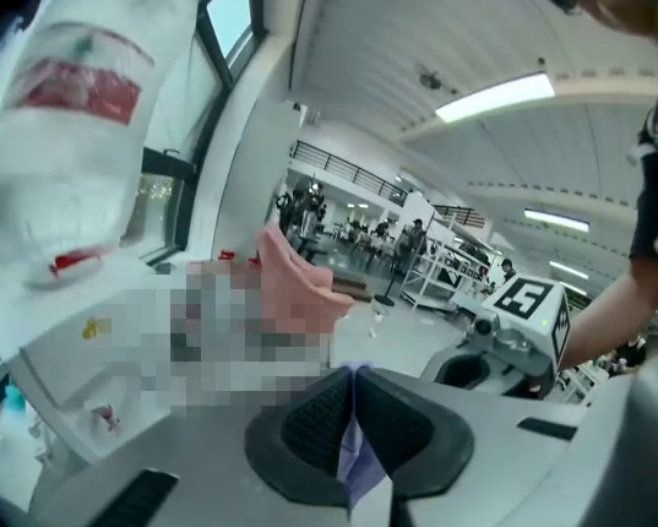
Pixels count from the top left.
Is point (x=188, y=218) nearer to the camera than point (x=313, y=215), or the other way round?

point (x=188, y=218)

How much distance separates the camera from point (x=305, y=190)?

approx. 3.98 m

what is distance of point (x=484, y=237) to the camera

approx. 3.97 m

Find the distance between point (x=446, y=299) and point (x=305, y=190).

approx. 4.17 m

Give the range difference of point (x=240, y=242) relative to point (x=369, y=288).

approx. -1.75 m

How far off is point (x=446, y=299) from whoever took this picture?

approx. 3.88 m

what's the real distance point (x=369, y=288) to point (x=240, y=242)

approx. 2.44 m

